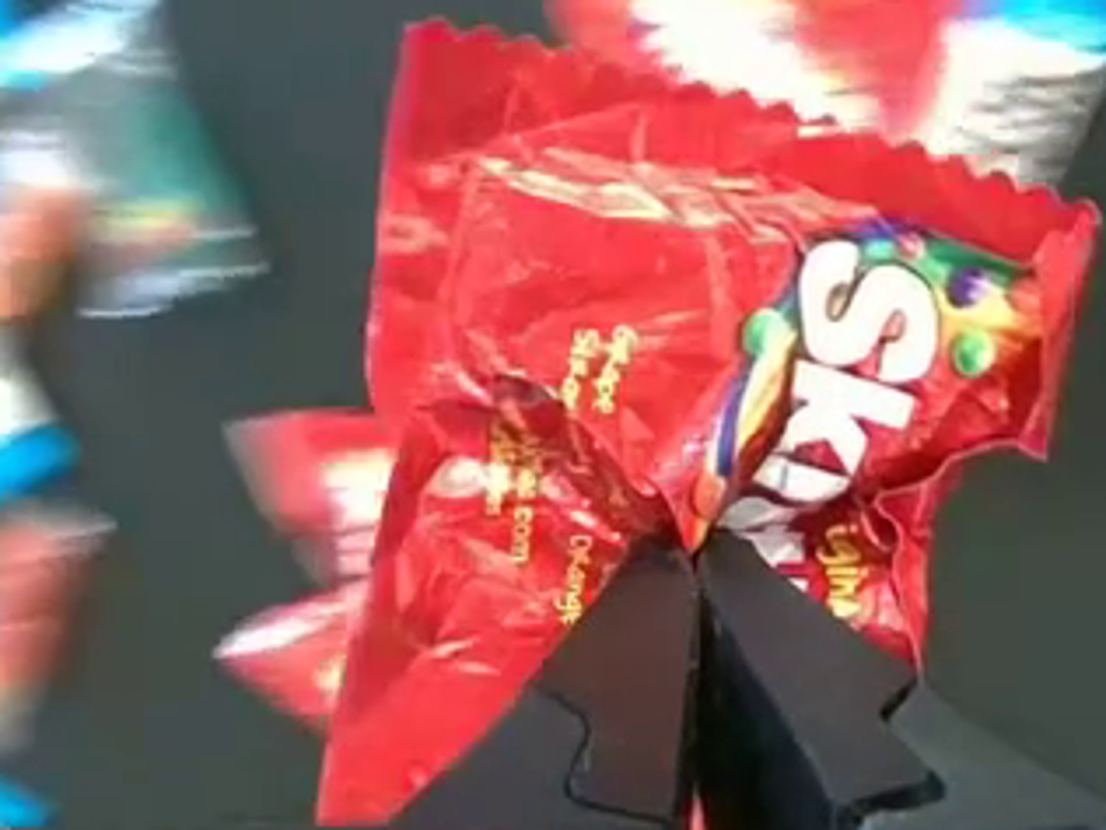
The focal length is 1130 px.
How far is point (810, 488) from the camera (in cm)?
10.3
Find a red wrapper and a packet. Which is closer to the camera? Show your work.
Red wrapper: at (754, 306), depth ≈ 10.2 cm
Packet: at (1041, 36), depth ≈ 19.3 cm
Comparison: 10.2 < 19.3
Answer: red wrapper
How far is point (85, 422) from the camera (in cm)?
30.3
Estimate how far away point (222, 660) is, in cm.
29.5
